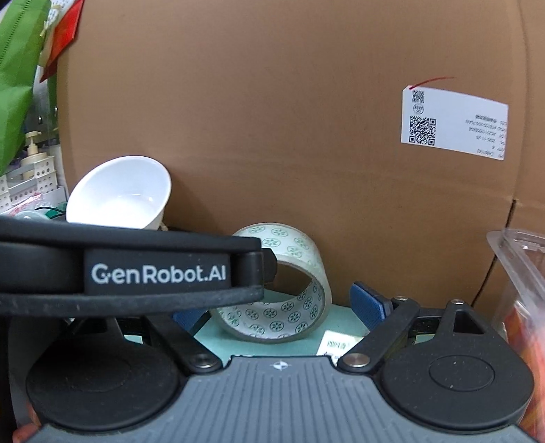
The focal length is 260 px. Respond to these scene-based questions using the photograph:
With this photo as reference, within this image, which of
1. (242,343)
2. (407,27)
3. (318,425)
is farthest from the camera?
(242,343)

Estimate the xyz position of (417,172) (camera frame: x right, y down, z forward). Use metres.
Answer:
(0.096, -0.033, 0.151)

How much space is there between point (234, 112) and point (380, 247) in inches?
6.03

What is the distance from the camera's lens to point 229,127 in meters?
0.195

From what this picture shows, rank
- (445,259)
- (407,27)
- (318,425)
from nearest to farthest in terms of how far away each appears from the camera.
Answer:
1. (318,425)
2. (407,27)
3. (445,259)

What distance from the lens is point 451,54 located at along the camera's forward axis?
0.108 m

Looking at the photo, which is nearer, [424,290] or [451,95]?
[451,95]

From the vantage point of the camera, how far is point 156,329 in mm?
69

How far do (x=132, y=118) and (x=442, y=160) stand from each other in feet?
0.946

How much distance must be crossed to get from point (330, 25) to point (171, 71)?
0.143m

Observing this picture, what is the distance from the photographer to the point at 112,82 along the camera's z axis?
22.9 centimetres

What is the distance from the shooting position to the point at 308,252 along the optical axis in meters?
0.182

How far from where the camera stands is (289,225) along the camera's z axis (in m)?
0.209

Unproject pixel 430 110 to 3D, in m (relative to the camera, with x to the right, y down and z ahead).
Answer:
(0.099, -0.071, 0.131)

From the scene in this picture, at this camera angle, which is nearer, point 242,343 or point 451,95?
point 451,95

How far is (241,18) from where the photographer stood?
15.2 centimetres

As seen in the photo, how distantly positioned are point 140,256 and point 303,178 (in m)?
0.154

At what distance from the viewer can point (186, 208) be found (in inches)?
9.93

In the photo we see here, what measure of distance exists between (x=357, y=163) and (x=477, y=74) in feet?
0.359

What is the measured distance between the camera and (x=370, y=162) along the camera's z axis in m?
0.163

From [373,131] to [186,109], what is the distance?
0.510ft

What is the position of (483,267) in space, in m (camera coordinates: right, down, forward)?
(0.164, 0.035, 0.151)
